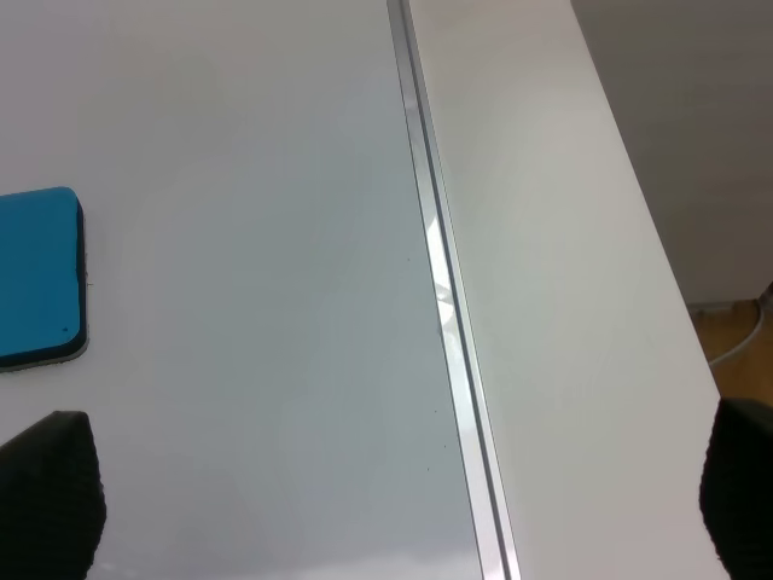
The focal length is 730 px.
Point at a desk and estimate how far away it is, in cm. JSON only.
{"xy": [545, 242], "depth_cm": 44.5}
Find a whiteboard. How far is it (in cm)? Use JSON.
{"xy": [242, 242], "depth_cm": 43.9}
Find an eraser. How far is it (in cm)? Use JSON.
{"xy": [38, 276], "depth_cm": 40.9}
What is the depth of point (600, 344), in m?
0.40
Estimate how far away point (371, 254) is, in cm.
43.5
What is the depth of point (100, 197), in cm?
46.1
